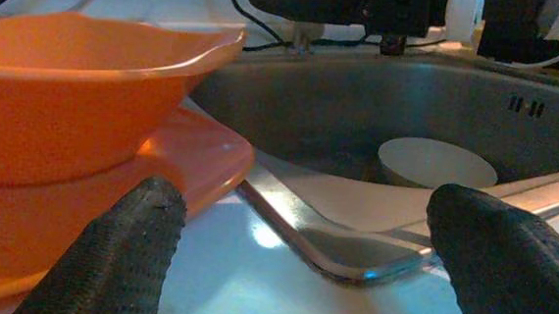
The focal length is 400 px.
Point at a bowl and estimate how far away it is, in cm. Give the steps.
Location: (438, 158)
Opposite edges: (381, 162), (487, 162)
Apparent size = 487 - 381 = 106 px
Real size ~ 16.0 cm
Depth = focal length * real size / apparent size = 400 * 16.0 / 106 = 60.4 cm
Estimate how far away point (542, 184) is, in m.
0.215
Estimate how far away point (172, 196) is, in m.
0.091
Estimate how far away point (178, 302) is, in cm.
12.3
